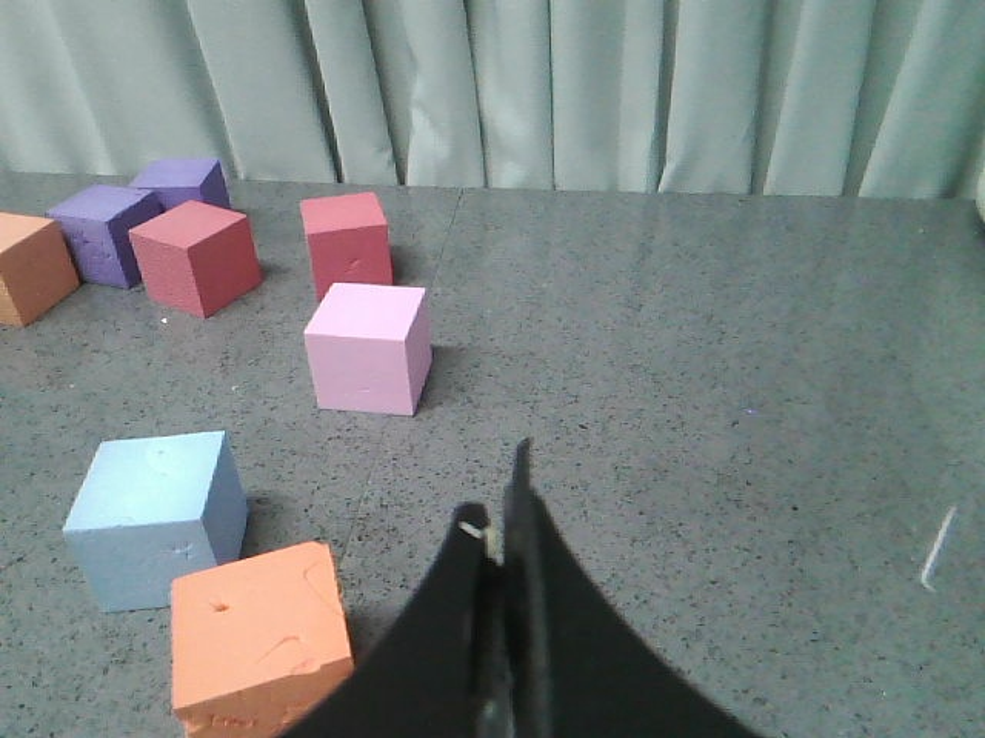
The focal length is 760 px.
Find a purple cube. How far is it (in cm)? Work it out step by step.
Location: (97, 219)
Edges: (96, 282), (107, 186)
Apparent size = √((107 − 96)² + (282 − 186)²) = 97 px
Physical size ≈ 7.9 cm
Depth = focal length × physical size / apparent size = 760 × 7.9 / 97 = 61.9 cm
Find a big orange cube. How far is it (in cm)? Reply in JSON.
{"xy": [262, 649], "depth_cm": 28.5}
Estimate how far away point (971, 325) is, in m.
0.56
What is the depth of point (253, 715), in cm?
28.2
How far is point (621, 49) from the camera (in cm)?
69.0
